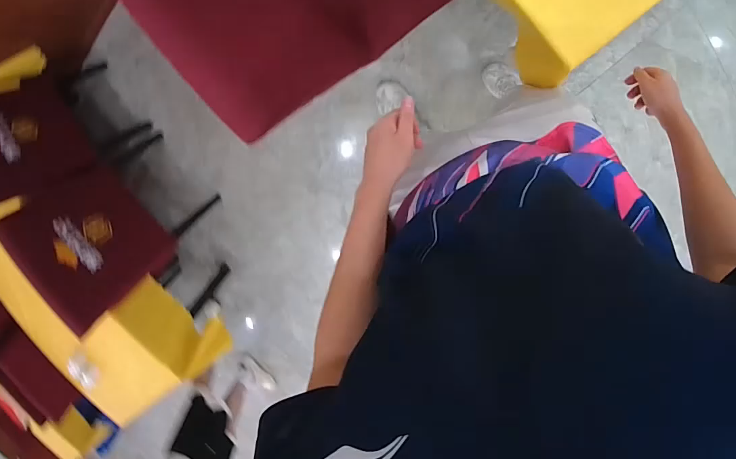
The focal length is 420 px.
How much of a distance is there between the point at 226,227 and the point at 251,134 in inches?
52.17

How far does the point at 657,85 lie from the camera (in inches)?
18.36

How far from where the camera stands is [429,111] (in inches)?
55.51

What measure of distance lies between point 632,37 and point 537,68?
2.313ft

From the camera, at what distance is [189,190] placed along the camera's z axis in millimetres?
1655

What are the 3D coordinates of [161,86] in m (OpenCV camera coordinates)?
(-0.906, -0.566, 1.546)

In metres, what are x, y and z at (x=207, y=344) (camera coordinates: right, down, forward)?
(-0.560, 0.406, 1.328)

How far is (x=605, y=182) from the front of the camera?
0.369 meters

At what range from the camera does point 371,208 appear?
51.6cm

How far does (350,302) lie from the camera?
1.571ft

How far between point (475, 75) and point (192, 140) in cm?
116.2

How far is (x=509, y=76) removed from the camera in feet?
4.047

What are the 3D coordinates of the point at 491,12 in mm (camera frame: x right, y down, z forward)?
(403, -730, 1221)

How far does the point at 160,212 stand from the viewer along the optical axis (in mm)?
1605

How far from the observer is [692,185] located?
0.382m

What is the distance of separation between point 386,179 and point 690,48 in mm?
1435
